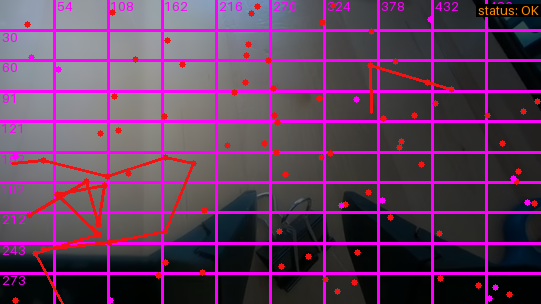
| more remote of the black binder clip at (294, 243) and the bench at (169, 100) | The bench. |
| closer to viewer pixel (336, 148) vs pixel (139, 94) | Pixel (139, 94). |
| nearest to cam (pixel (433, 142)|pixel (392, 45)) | Pixel (433, 142). |
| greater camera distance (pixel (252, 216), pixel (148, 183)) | Pixel (148, 183). |
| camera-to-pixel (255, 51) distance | 172mm. |
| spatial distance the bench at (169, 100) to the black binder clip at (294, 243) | 94mm. |
